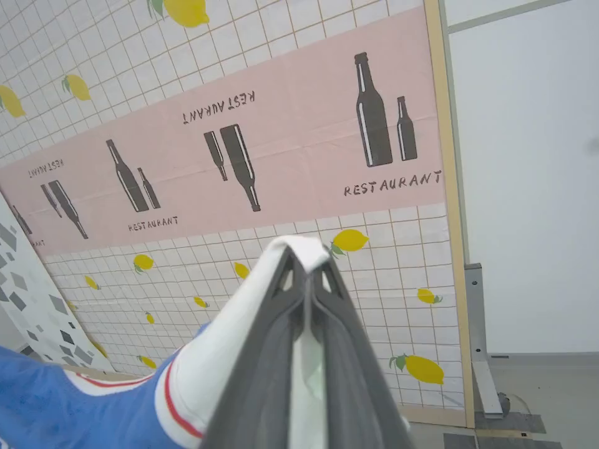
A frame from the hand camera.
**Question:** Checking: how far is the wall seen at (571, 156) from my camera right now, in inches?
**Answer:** 24.2

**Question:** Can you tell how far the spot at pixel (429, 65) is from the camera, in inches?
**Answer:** 18.6

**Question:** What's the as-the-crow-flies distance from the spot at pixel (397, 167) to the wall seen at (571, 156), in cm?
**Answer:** 38.8

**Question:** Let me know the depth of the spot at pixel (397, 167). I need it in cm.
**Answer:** 54.9

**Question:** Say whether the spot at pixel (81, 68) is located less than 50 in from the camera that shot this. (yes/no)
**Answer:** Yes

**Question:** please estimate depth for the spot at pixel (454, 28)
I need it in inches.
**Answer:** 23.3

